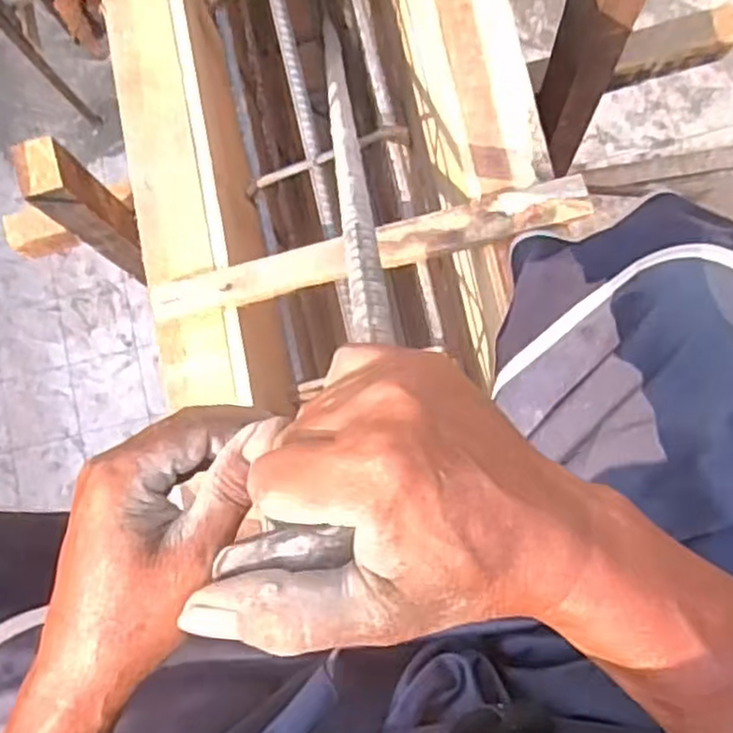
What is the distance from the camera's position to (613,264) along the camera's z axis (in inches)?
18.79

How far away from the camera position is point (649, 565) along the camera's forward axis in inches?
10.45

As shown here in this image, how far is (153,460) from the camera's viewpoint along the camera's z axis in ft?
1.021

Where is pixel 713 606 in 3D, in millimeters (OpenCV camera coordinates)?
(128, 88, 269)

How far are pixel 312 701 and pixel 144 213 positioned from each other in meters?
0.397

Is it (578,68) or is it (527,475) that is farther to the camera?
(578,68)

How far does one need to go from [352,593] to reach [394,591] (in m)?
0.013

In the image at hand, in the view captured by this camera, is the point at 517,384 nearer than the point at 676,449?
No

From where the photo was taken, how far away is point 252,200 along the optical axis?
647mm

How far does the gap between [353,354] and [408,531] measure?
0.092m

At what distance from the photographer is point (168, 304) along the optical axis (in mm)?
575

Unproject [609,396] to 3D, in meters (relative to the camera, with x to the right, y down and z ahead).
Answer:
(0.143, 0.017, 0.430)

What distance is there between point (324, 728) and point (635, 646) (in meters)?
0.211

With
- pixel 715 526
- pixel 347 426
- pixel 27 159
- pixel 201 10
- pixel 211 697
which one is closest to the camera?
pixel 347 426

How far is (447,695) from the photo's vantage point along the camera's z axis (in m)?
0.406

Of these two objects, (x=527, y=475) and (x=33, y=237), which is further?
(x=33, y=237)

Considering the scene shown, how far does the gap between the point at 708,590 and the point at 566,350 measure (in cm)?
23.9

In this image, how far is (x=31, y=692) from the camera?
0.298m

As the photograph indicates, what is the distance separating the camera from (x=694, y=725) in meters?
0.269

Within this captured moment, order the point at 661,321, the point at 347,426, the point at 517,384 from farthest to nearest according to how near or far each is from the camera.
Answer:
the point at 517,384 → the point at 661,321 → the point at 347,426

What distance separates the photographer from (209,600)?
0.234 m

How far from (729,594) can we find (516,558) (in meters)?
0.093

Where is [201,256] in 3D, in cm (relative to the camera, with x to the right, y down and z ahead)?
(-13.4, -8.9, 59.5)
